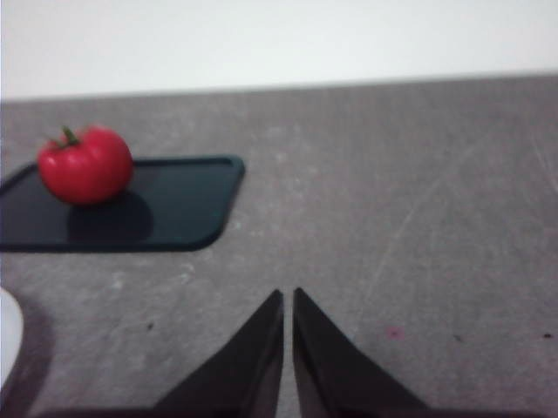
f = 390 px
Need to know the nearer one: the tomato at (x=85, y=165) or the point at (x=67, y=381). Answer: point at (x=67, y=381)
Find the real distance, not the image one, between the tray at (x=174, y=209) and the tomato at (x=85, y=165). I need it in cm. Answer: 8.6
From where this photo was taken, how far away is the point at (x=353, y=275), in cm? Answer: 29.2
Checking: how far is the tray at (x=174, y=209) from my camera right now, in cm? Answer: 37.4
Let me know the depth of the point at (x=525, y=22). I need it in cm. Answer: 61.5
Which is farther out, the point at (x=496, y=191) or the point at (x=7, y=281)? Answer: point at (x=496, y=191)
